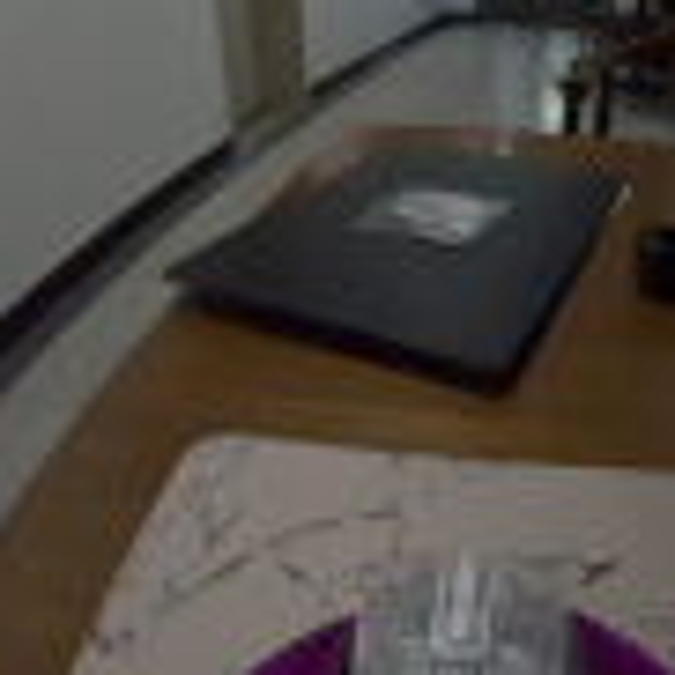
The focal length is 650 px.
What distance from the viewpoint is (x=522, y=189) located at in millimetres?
495

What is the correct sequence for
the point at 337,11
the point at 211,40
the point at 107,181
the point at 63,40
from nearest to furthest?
the point at 63,40 → the point at 107,181 → the point at 211,40 → the point at 337,11

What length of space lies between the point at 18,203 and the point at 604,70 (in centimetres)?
161.3

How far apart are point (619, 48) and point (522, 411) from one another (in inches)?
43.93

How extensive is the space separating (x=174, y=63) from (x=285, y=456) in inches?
97.43

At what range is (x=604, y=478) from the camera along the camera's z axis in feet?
0.815

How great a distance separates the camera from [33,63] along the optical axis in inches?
65.69

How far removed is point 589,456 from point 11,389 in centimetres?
180.3

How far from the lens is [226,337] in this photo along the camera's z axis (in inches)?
14.64

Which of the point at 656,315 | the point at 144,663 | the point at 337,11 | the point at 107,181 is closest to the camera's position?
the point at 144,663

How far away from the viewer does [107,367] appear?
5.664 feet

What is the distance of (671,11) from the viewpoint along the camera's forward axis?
138.71 inches

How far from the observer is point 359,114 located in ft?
11.270

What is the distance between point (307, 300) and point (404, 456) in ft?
0.404

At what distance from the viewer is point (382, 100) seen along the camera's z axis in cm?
366.4

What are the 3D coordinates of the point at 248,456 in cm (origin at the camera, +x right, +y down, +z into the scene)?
(-4.1, 5.2, 28.7)

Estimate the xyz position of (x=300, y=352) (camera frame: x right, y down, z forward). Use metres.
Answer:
(-0.020, 0.008, 0.351)

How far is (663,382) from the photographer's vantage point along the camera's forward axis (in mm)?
296

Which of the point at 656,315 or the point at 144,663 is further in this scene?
the point at 656,315

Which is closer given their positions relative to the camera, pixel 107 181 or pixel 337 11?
pixel 107 181

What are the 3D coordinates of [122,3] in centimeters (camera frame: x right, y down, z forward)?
(-80.9, -117.2, 197.8)

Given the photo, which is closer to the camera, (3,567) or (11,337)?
(3,567)

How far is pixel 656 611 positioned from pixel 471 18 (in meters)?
6.745
